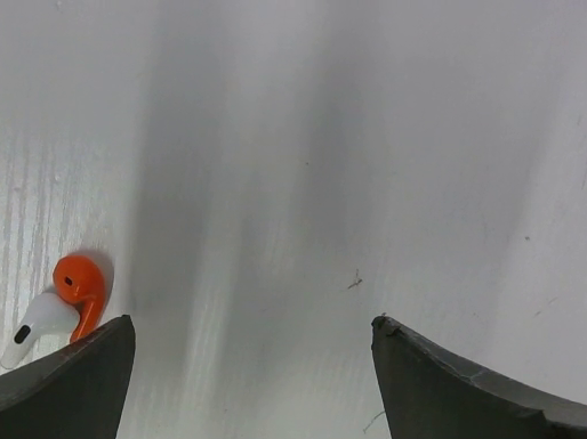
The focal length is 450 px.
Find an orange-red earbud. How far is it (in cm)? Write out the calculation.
Position in the image: (79, 279)
Edge pixels: (64, 300), (105, 288)
Size in pixels = √((105 - 64)² + (300 - 288)²) = 43 px
Real size ≈ 1.4 cm
Depth = focal length · real size / size in pixels = 450 · 1.4 / 43 = 14.7 cm
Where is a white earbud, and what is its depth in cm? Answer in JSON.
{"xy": [48, 316], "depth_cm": 15.2}
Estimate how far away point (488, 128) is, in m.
0.162
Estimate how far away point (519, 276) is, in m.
0.178
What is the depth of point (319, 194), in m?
0.158
